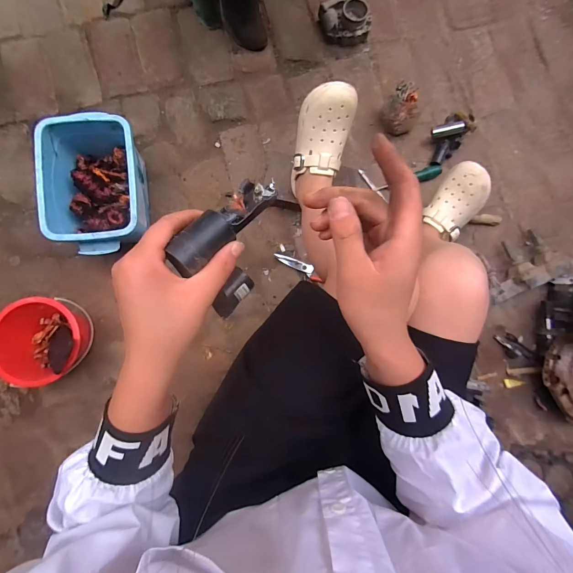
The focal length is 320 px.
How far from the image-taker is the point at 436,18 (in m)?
0.89

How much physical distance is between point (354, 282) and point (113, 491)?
269 mm

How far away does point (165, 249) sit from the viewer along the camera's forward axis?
25.0cm

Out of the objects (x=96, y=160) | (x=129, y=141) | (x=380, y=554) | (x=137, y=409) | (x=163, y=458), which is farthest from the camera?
(x=96, y=160)

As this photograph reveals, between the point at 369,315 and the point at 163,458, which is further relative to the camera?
the point at 163,458

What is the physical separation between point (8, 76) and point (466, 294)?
1192 mm

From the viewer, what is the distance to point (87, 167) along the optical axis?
2.555 ft

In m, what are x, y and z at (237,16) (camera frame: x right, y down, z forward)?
(-0.126, -0.699, 0.832)

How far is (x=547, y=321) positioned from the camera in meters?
0.79

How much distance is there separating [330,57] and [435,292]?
80.7cm

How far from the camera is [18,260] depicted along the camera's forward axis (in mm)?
820

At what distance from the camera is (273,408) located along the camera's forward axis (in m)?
0.49

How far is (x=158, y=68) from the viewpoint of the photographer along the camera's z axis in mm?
860

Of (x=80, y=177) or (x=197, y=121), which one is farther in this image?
(x=197, y=121)

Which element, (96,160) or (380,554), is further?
(96,160)

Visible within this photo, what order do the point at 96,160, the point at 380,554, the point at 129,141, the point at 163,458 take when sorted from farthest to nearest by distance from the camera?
the point at 96,160, the point at 129,141, the point at 163,458, the point at 380,554

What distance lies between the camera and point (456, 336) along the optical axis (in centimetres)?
37.8

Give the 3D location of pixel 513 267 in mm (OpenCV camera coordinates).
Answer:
(563, -46, 796)

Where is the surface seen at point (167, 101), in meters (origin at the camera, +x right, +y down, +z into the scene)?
(-0.319, -0.493, 0.856)

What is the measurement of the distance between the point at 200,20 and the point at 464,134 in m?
0.77

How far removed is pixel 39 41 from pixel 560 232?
1483mm

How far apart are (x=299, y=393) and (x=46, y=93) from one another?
99.7 cm

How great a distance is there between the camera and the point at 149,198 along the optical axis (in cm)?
82.8
